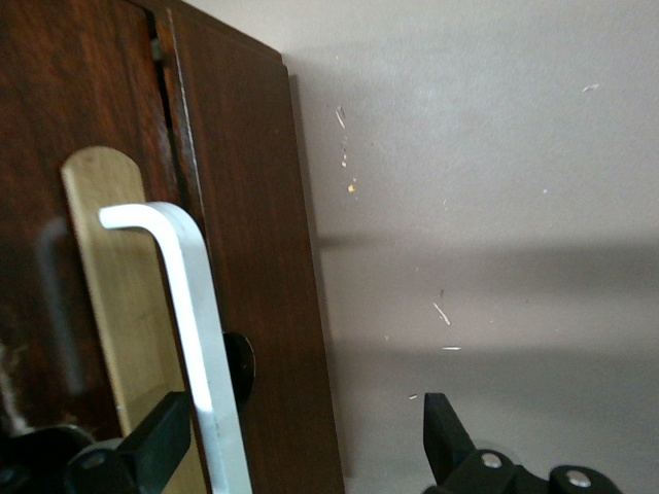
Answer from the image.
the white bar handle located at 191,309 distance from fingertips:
66mm
